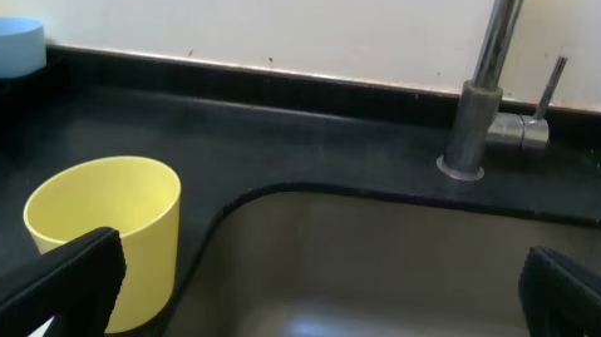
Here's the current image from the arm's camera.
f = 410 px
<question>For a grab at the centre of this view, which way should the robot correct to get the yellow cup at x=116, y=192, right or left?
(1) right (2) left</question>
<answer>(2) left</answer>
<question>If the robot turns its camera a little to the left, does the yellow cup move toward the middle of the view?
(1) no (2) yes</question>
<answer>(2) yes</answer>
<question>If only the faucet can be moved, which way, right or left, should it go in the camera image to line up with the gripper?
(1) right (2) left</question>
<answer>(2) left</answer>
<question>Is the faucet lost if only the left half of the frame is kept?
(1) yes (2) no</question>
<answer>(1) yes</answer>
